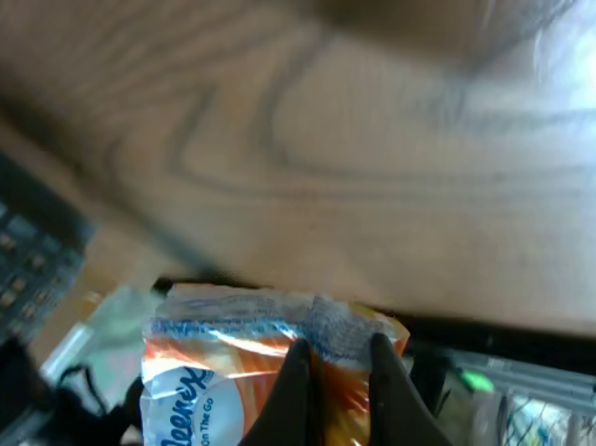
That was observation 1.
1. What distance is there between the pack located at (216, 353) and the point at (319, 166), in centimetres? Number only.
12
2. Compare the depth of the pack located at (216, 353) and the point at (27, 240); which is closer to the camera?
pack located at (216, 353)
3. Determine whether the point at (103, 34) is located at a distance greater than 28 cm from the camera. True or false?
false
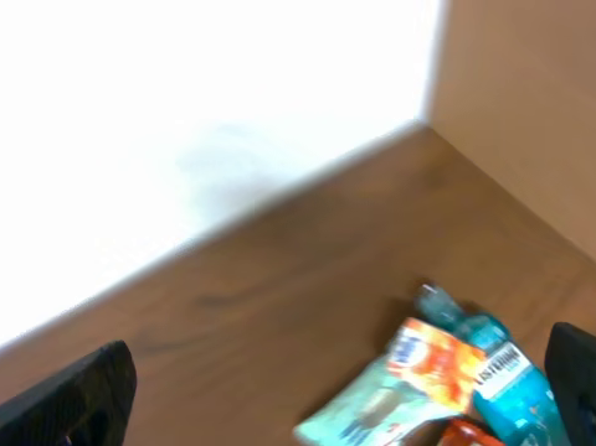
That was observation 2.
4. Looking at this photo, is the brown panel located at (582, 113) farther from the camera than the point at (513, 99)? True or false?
false
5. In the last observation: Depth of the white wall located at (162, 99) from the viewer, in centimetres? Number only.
32
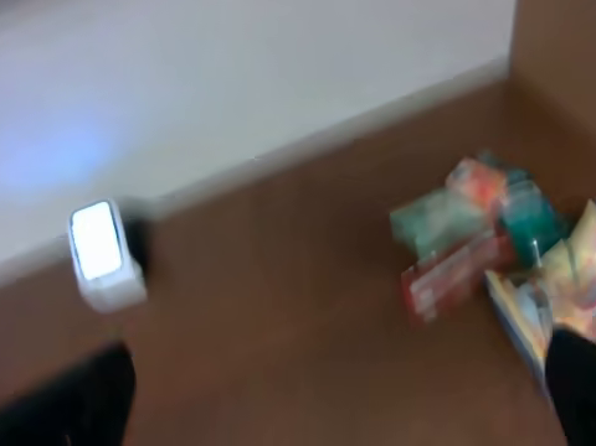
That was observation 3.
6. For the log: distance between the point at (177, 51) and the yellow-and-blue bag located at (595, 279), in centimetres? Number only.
61
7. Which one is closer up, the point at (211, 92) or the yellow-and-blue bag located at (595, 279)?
yellow-and-blue bag located at (595, 279)
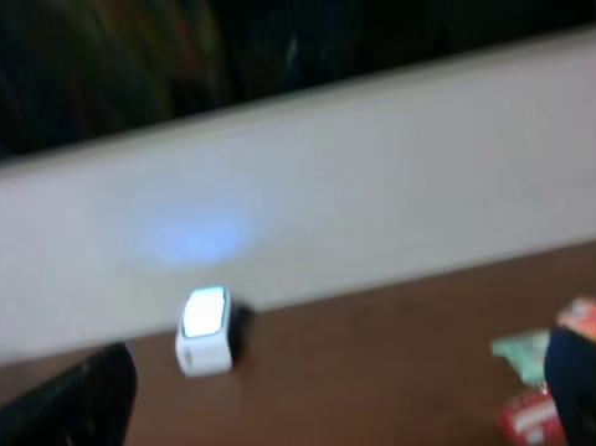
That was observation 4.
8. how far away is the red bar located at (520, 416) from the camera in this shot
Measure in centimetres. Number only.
43
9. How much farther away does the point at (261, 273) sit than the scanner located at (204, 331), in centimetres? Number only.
12
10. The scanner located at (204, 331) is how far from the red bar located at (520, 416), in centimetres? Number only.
46
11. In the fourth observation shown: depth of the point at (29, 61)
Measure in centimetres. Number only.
68
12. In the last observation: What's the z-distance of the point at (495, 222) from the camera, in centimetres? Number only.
72
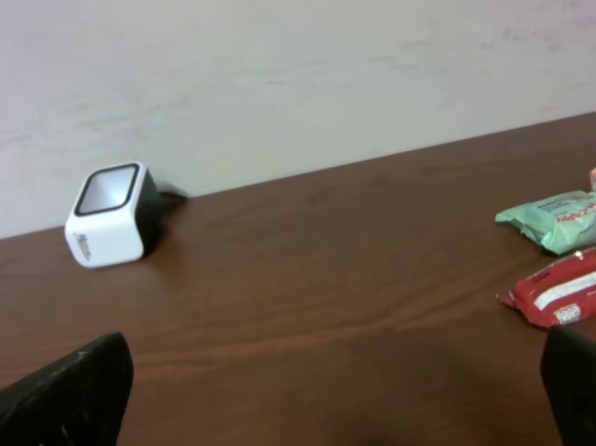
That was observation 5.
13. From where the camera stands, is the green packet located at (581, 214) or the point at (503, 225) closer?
green packet located at (581, 214)
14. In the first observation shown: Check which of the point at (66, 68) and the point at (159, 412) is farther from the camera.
point at (66, 68)
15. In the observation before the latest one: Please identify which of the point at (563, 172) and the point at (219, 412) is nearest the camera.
point at (219, 412)
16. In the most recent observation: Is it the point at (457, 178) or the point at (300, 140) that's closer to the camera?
point at (457, 178)
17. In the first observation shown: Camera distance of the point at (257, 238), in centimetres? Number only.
31
